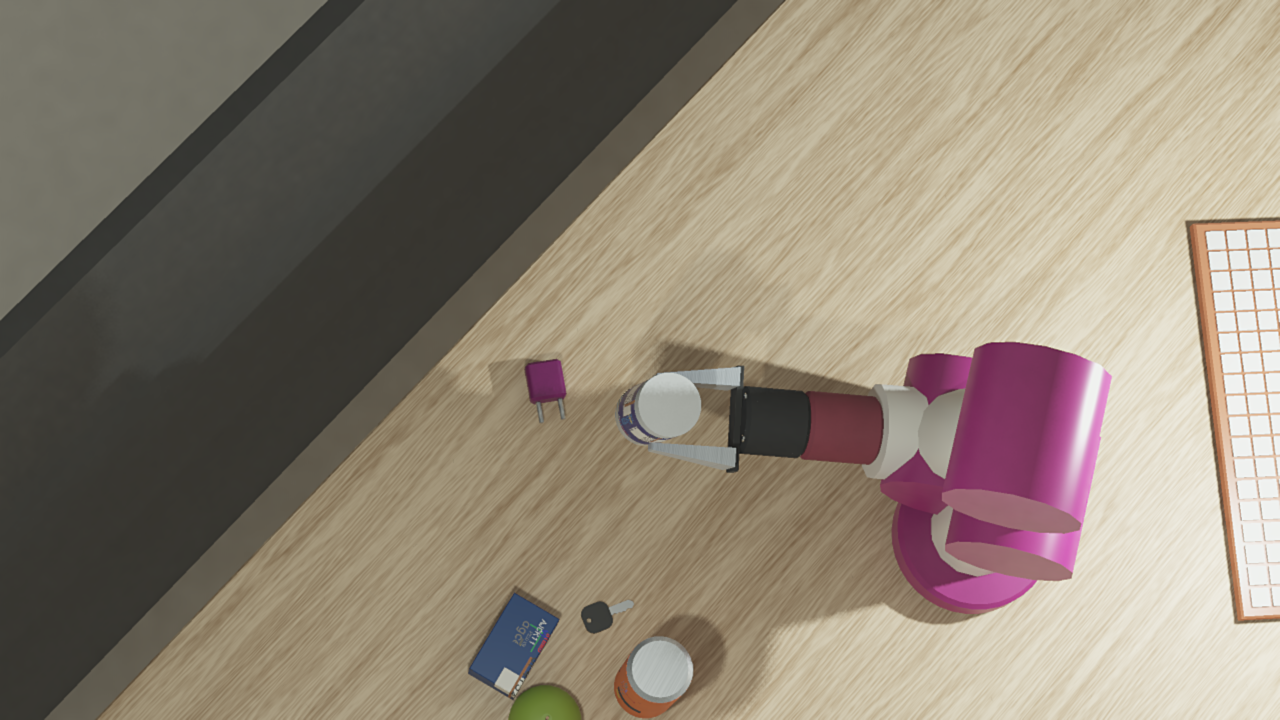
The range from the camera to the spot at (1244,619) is 2.13m.
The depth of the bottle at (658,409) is 1.92m.
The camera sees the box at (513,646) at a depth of 2.04m.
